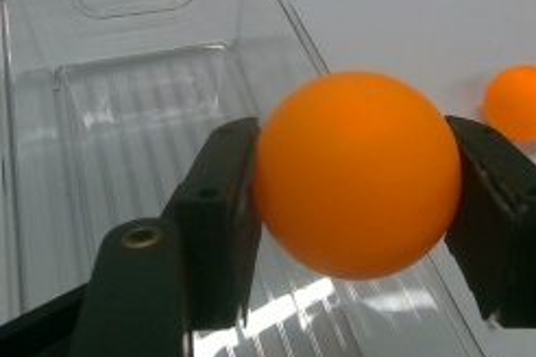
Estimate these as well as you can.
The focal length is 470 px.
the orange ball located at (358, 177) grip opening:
1.3 inches
